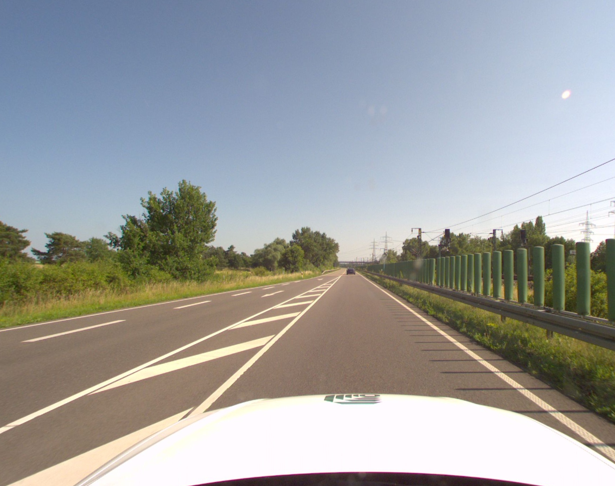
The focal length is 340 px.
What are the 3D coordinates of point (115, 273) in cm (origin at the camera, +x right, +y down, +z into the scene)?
(-990, 165, 1929)

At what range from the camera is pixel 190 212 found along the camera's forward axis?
2533 centimetres

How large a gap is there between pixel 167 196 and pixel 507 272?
22939 mm

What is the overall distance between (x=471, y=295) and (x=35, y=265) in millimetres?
16663

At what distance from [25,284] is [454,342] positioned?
16.0 m

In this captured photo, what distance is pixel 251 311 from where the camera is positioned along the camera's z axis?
12.2m

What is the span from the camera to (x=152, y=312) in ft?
42.2

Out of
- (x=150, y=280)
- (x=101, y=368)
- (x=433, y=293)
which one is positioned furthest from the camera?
(x=150, y=280)

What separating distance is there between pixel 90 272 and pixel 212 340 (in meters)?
13.3

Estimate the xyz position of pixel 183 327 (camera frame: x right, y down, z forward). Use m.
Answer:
(-3.15, 2.19, 9.23)

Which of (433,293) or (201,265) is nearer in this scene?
(433,293)

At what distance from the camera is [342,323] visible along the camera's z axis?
29.3ft

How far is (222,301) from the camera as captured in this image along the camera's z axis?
53.4 ft

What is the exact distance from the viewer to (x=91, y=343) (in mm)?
7545

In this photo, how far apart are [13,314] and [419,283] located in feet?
52.3

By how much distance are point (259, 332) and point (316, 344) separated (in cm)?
198

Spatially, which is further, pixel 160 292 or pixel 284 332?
pixel 160 292

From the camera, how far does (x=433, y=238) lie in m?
58.4

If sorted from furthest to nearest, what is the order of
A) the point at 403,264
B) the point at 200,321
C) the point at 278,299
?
the point at 403,264 > the point at 278,299 > the point at 200,321

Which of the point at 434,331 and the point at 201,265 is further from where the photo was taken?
the point at 201,265

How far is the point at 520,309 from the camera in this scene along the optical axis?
6320mm

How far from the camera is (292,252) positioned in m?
60.4

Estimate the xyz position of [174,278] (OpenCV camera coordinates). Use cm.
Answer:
(-992, 278, 2751)
